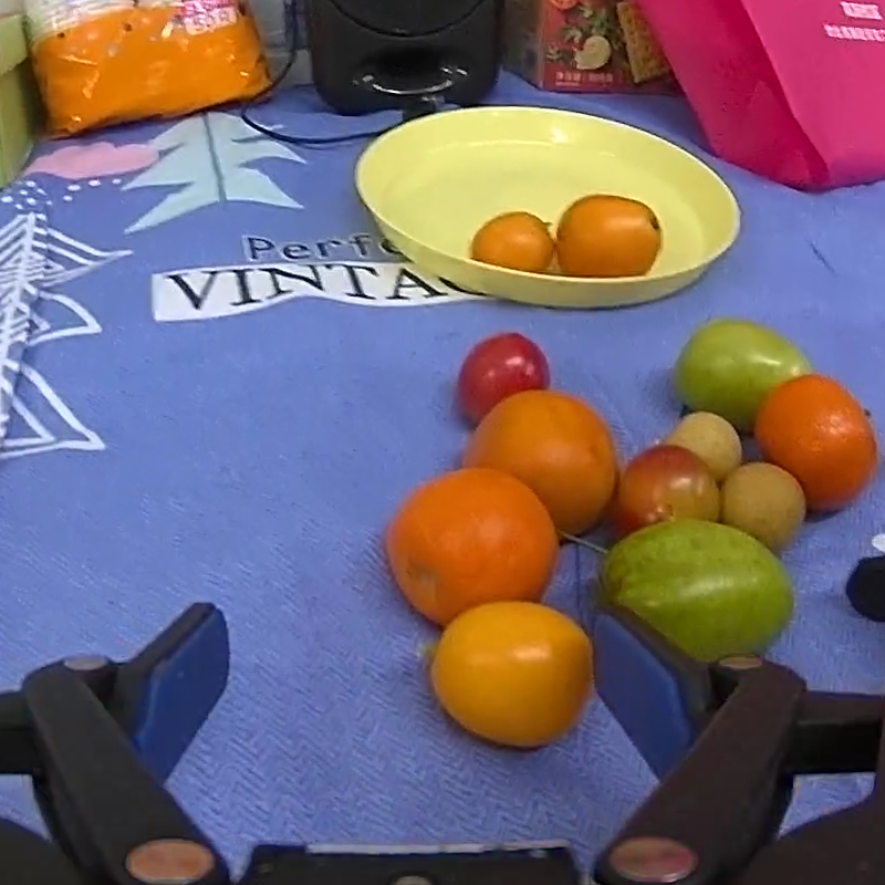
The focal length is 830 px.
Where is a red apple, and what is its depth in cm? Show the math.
Location: (509, 363)
Endpoints: (456, 394), (541, 350)
Apparent size = sqrt((541 - 456)**2 + (394 - 350)**2) = 96 px
Real size ~ 3.0 cm
Distance = focal length * real size / apparent size = 830 * 3.0 / 96 = 25.9 cm
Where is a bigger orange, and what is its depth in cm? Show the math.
Location: (545, 437)
Endpoints: (491, 410), (611, 494)
Apparent size = sqrt((611 - 491)**2 + (494 - 410)**2) = 146 px
Real size ~ 3.9 cm
Distance = focal length * real size / apparent size = 830 * 3.9 / 146 = 22.2 cm
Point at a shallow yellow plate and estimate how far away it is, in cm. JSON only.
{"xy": [447, 173], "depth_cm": 41.6}
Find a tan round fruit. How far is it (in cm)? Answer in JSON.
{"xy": [761, 497], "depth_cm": 20.4}
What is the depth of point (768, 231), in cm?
38.1
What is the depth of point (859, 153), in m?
0.423
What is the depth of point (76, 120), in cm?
45.7
